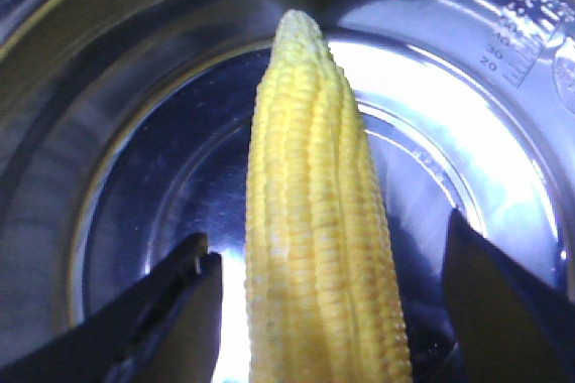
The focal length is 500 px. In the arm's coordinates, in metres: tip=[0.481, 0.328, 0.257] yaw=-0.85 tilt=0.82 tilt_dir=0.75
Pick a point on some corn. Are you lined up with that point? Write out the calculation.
Corn: at (324, 304)
Where the gripper would land, going straight down: (332, 265)
Offset right in the image ≈ -0.002 m
Offset up in the image ≈ -0.009 m
Image right, in the arm's axes = (cos(yaw), sin(yaw)) = (cos(-0.85), sin(-0.85)) = (0.660, -0.751)
Image up, in the arm's axes = (-sin(yaw), cos(yaw)) = (0.751, 0.660)
Move = offset right × image right + offset up × image up = -0.002 × (0.660, -0.751) + (-0.009) × (0.751, 0.660) = (-0.008, -0.004) m
New position = tip + move = (0.481, 0.328) + (-0.008, -0.004) = (0.473, 0.324) m
Distance to move = √((-0.008)² + (-0.004)²) = 0.009 m
Lined up (within 0.02 m)? 0.009 < 0.02, so yes
